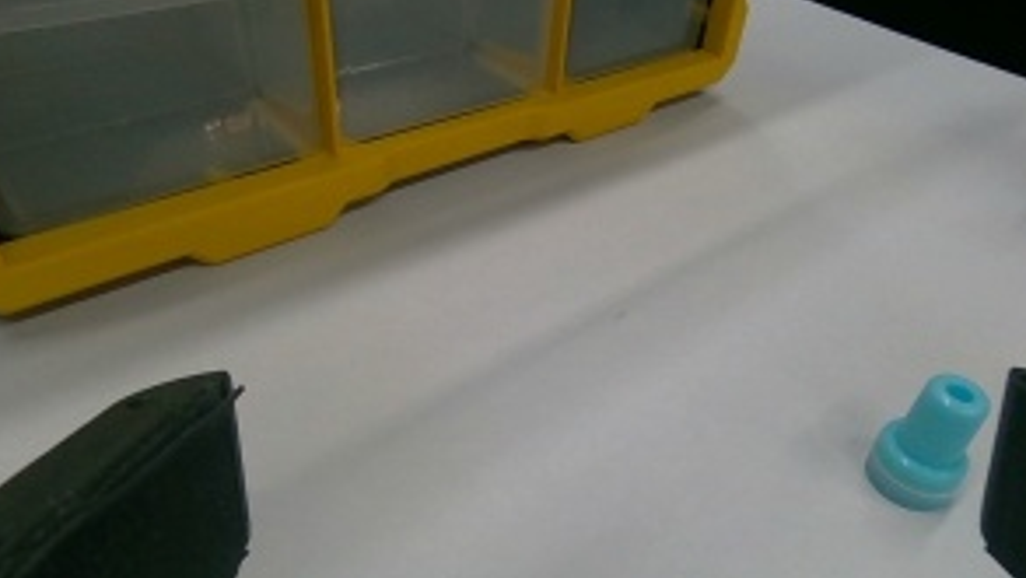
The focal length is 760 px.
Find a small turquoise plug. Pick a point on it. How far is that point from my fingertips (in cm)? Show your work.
Where the fingertips would meet: at (601, 394), depth ≈ 11.2 cm
Small turquoise plug: at (915, 460), depth ≈ 21.8 cm
Ahead = object depth - fingertip depth = 21.8 - 11.2 = 10.6 cm
Right of the fingertips ≈ 10.1 cm
Down from the fingertips ≈ 2.6 cm
Distance = √(ahead² + right² + down²) = √(10.6² + 10.1² + 2.6²) = 14.9 cm
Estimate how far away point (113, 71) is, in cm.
23.1
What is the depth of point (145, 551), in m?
0.070
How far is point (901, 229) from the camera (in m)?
0.347
